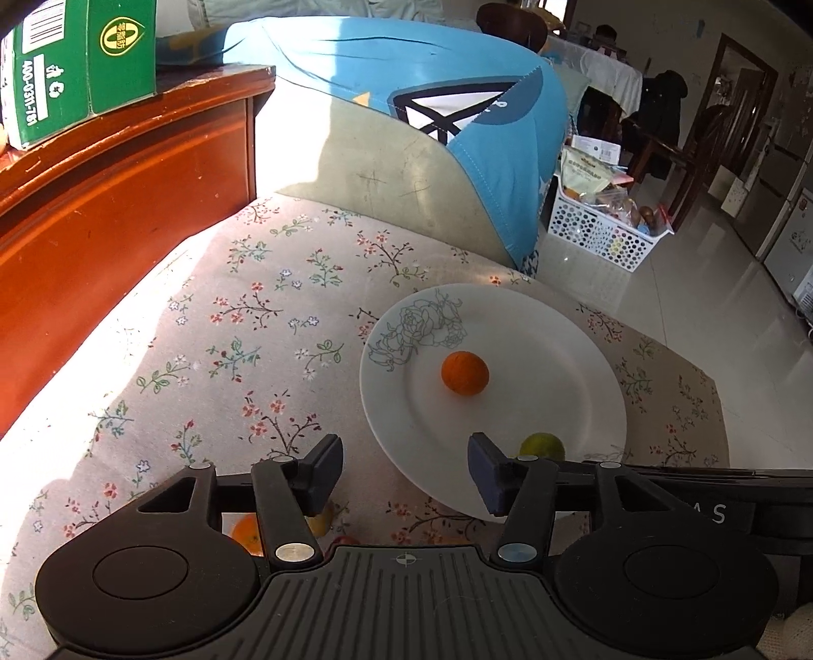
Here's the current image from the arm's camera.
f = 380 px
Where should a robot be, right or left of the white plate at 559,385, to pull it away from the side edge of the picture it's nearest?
left
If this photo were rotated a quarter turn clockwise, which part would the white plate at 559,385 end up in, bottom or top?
bottom
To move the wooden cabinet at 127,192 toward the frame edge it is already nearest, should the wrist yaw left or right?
right
